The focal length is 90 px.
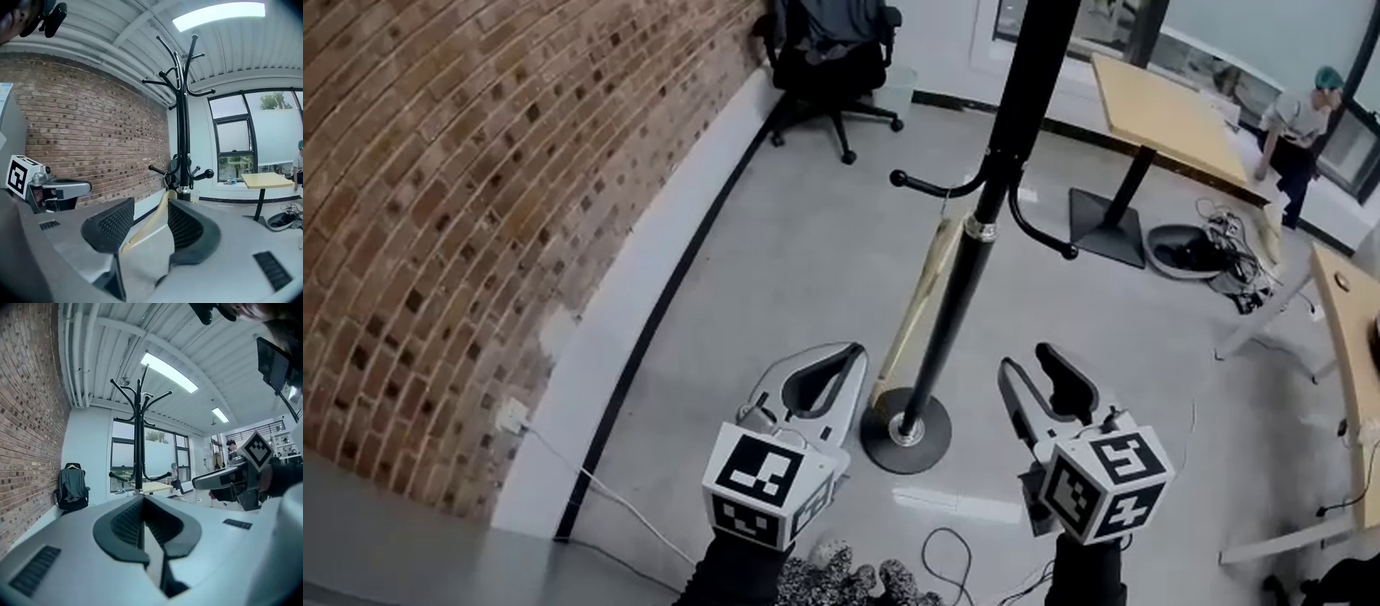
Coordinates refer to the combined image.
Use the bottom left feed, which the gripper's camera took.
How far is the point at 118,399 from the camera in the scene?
2.094 meters

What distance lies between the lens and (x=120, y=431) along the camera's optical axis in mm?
2507

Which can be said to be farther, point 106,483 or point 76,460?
point 106,483

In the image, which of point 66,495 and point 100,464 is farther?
point 100,464

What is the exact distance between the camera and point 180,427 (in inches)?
139.64

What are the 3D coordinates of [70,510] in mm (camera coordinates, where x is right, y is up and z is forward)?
(-1345, -958, 1004)

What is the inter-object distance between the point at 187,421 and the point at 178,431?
579mm

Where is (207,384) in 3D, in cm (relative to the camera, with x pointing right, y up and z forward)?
(120.5, 146.1, 144.0)

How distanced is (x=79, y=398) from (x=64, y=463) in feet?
4.692

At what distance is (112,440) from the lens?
2294 millimetres

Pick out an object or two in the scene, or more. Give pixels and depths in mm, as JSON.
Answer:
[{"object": "coat rack", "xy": [138, 439], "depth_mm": 413}]

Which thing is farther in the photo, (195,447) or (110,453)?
(195,447)

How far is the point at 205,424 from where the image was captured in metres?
3.645

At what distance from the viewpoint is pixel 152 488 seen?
4.924ft

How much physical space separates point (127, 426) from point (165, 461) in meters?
1.870

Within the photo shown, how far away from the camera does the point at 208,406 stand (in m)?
2.414

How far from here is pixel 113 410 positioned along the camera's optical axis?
223.1cm

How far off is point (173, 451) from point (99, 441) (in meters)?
2.767
